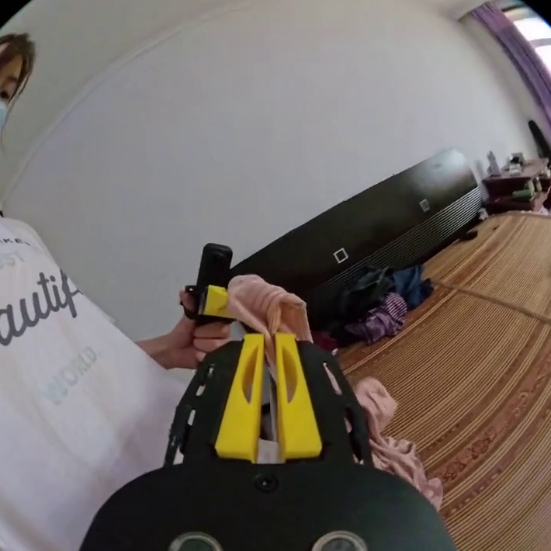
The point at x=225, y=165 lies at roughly 40 in from the camera.
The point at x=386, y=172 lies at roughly 42 in from the camera.
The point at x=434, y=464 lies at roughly 11 in from the camera.
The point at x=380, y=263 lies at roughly 43 in from the camera.
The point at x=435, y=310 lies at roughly 27 in from the camera.
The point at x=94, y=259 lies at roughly 41 in from the camera.
